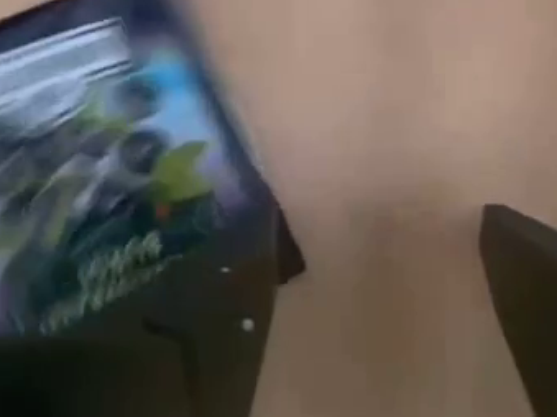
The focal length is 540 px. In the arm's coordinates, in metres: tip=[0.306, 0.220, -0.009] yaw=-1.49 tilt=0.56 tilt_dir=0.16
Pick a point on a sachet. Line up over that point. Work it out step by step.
Sachet: pixel (61, 150)
Spot straight below the gripper: (386, 228)
Offset right in the image: about -0.070 m
Offset up in the image: about 0.017 m
Image right, in the arm's axes = (cos(yaw), sin(yaw)) = (cos(-1.49), sin(-1.49)) = (0.081, -0.997)
Image up, in the arm's axes = (-sin(yaw), cos(yaw)) = (0.997, 0.081)
Move = offset right * image right + offset up * image up = -0.070 * (0.081, -0.997) + 0.017 * (0.997, 0.081) = (0.011, 0.071) m
New position = tip + move = (0.306, 0.220) + (0.011, 0.071) = (0.317, 0.291) m
Distance to move = sqrt(0.011^2 + 0.071^2) = 0.072 m
Lined up before moving (within 0.02 m)? 0.072 >= 0.02, so no
